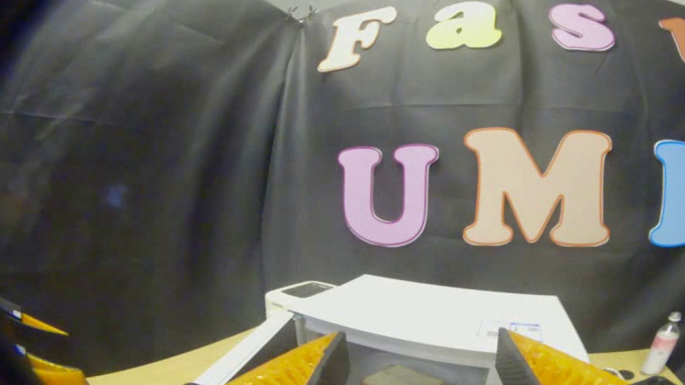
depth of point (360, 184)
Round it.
Somewhere near 84 centimeters.
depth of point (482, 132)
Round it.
Somewhere near 66 centimeters.
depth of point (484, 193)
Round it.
Somewhere near 65 centimeters.
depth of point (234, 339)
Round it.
Somewhere near 76 centimeters.
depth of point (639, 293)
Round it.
Somewhere near 40 centimeters.
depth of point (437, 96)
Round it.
Somewhere near 74 centimeters.
